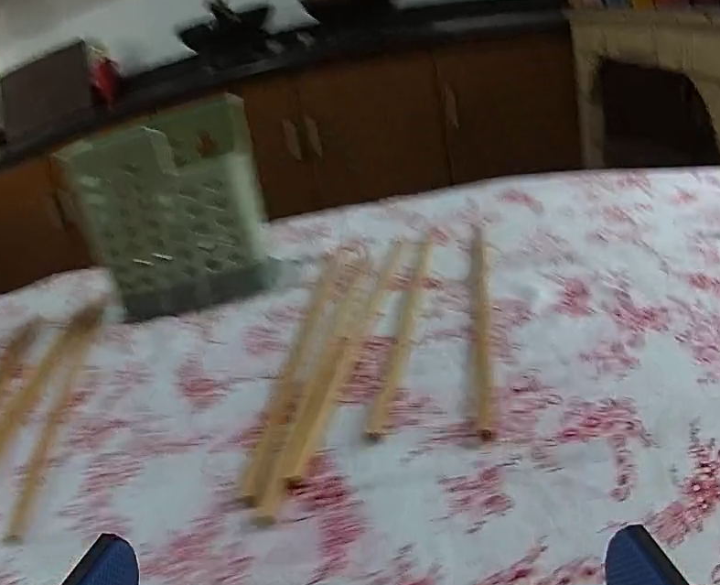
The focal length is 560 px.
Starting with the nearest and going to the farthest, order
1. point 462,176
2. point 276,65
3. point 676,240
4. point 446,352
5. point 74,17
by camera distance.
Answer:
point 446,352
point 676,240
point 276,65
point 462,176
point 74,17

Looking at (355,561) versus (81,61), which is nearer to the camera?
(355,561)

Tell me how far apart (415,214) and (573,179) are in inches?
6.90

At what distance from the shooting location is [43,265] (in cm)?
161.3

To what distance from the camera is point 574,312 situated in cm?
31.6

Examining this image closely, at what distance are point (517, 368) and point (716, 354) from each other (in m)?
0.11

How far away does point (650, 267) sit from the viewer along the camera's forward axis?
0.35 meters

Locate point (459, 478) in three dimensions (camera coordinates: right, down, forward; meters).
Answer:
(0.041, 0.075, 0.219)

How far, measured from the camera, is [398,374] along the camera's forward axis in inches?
11.44

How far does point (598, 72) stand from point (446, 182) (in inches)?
21.22

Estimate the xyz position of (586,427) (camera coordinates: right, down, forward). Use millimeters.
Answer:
(100, 57, 229)

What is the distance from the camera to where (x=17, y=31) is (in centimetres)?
177.9

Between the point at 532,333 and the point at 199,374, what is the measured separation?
19.6cm

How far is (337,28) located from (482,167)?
637 mm

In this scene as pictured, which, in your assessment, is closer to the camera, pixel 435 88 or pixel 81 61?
pixel 435 88

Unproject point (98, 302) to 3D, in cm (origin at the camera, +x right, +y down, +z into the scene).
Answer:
(-23.7, 0.3, 47.6)

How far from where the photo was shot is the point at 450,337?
1.032 ft

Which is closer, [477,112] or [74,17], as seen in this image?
[477,112]

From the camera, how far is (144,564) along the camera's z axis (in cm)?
20.3

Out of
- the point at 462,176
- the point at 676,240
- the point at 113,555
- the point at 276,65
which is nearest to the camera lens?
the point at 113,555

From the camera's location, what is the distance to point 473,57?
1.43 m

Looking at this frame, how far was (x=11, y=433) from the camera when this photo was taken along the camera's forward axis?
0.31m

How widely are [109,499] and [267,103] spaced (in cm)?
137.3
